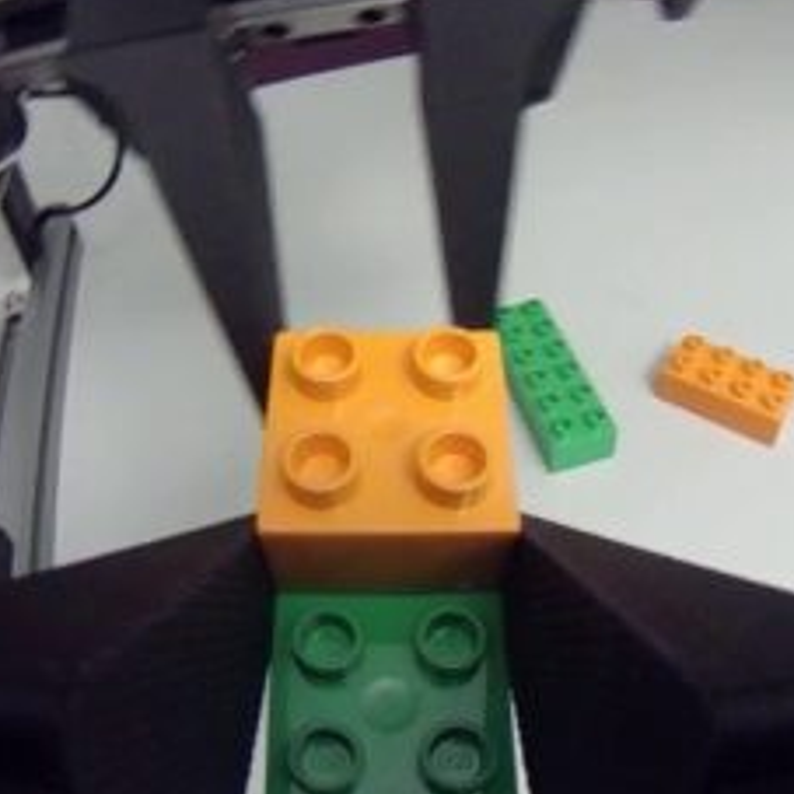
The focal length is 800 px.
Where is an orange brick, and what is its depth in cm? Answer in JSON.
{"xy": [386, 470], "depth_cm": 9.8}
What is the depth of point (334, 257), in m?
0.49
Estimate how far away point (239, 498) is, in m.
0.35
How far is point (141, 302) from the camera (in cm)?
47.1
